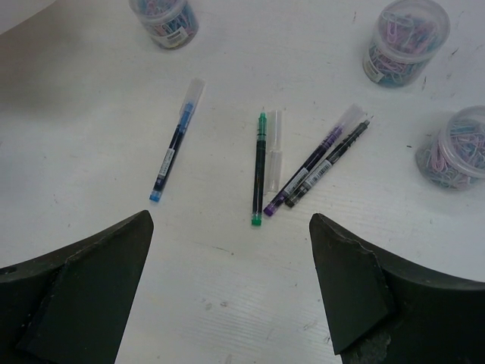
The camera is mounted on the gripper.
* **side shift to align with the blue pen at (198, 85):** left: 4 cm
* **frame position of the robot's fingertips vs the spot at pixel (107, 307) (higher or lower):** higher
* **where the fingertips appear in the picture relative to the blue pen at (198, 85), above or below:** below
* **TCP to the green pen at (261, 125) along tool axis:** 16 cm
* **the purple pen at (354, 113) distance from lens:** 30 cm
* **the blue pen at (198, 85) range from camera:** 33 cm
